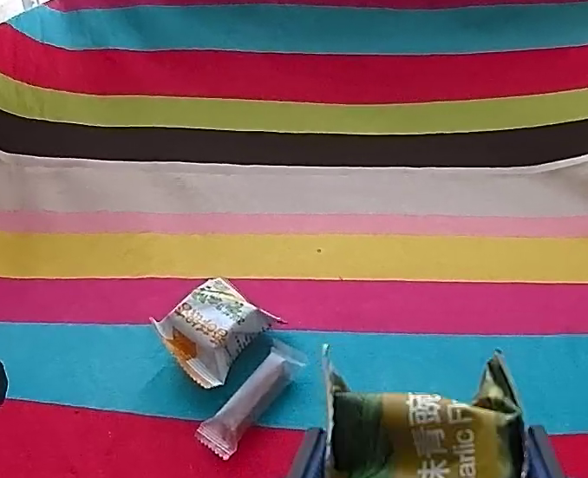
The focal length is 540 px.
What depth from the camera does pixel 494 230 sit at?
345 millimetres

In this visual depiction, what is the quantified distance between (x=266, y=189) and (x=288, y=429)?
217 millimetres

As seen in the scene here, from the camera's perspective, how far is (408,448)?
0.10m

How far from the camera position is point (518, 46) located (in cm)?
47.1

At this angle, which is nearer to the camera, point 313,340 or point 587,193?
point 313,340

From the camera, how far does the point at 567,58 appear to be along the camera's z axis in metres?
0.44

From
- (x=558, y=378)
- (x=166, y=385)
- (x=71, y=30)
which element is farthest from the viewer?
(x=71, y=30)

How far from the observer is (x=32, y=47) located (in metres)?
0.55

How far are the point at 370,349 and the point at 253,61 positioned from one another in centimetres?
35.6

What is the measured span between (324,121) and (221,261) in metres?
0.18

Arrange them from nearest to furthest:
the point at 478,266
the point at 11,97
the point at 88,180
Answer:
1. the point at 478,266
2. the point at 88,180
3. the point at 11,97

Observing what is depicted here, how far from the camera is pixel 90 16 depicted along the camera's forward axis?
0.58 m

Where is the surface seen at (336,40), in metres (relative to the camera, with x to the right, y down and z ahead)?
(0.035, -0.205, 0.526)

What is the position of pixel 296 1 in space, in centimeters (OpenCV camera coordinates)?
(-1.0, -25.6, 53.9)

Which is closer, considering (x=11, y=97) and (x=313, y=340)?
(x=313, y=340)

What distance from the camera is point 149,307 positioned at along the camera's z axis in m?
0.35

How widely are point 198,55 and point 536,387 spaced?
462 millimetres

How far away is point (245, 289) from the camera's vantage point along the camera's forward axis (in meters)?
0.34

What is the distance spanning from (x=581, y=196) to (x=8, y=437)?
425mm

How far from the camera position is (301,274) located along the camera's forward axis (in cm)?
34.4

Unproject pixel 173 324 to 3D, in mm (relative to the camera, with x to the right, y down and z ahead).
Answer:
(-69, 46, 293)

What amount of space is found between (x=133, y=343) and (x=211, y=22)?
1.230 feet

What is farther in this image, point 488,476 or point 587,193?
point 587,193
